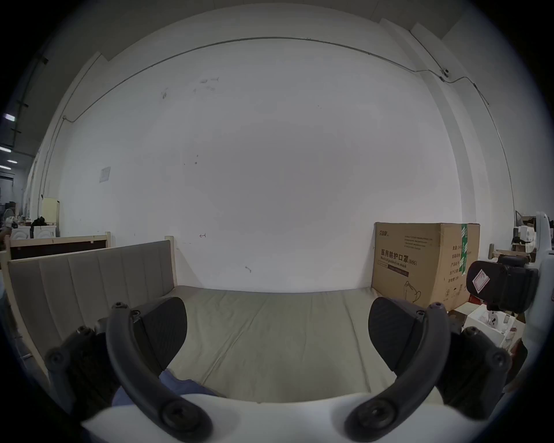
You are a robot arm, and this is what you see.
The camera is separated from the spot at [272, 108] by 108.5 cm.
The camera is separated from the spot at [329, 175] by 108.7 cm.
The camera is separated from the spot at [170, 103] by 108.5 cm.
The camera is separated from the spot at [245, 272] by 108.8 cm.
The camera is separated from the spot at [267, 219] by 109.0 cm.
